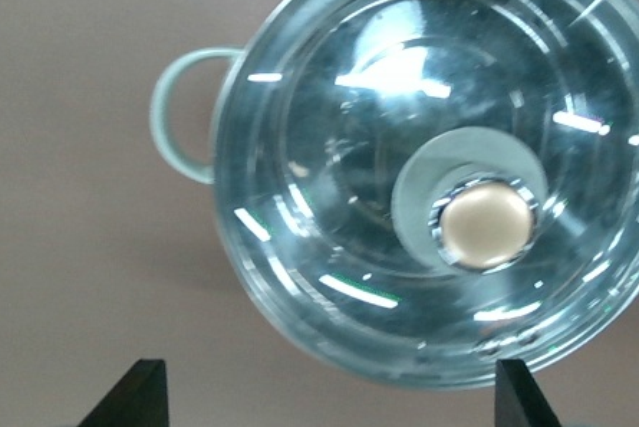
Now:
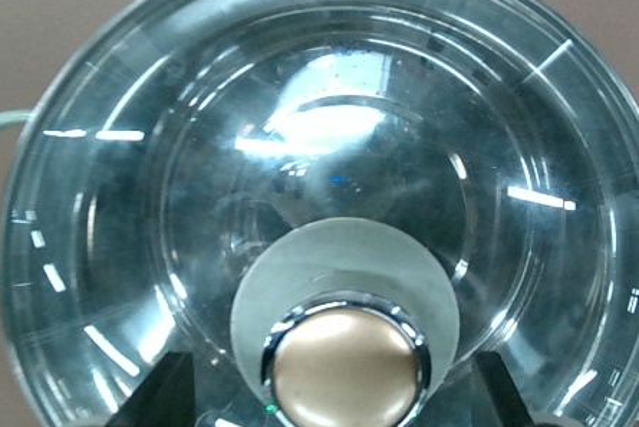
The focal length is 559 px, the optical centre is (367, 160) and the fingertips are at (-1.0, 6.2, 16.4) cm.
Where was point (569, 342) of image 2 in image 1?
[606, 223]
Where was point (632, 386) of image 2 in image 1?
out of view
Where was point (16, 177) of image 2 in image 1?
[230, 94]
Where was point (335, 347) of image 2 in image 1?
[484, 205]
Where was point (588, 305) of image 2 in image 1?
[618, 194]
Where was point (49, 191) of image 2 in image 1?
[247, 106]
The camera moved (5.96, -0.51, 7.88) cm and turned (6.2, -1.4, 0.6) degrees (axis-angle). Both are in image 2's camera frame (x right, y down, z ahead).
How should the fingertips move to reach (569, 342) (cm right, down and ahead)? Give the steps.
In image 1: (606, 223)
Lens distortion: small
Without the rotation = (606, 223) rotated by (-6.2, 1.4, -0.6) degrees = (628, 284)
Disparity in x = 628 - 569 = 59 px
Pixels from centre = 628 - 367 = 261 px
Depth = (focal length × move right - pixels from centre × move ahead) / disparity = (559 × 5.96 - 261 × 7.88) / 59 = (3331.64 - 2056.68) / 59 = 1274.96 / 59 = 21.6 cm
Right of the camera = (x - centre x) × depth / focal length = (569 - 367) × 21.6 / 559 = 7.8 cm
Down from the camera = (y - centre y) × depth / focal length = (342 - 160) × 21.6 / 559 = 7.0 cm
From the fingertips = (right, down, depth) - fingertips = (7.8, 7.0, 21.6) - (-1.0, 6.2, 16.4) = (8.8, 0.8, 5.2) cm
Between the fingers? no
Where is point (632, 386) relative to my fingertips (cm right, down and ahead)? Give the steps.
In image 1: out of view, so can't triangulate
Estimated depth ≈ 20.0 cm
Right of the camera ≈ 9.6 cm
Down from the camera ≈ 8.2 cm
From the fingertips = (right, down, depth) - fingertips = (9.6, 8.2, 20.0) - (-1.0, 6.2, 16.4) = (10.6, 2.0, 3.6) cm
Between the fingers? no
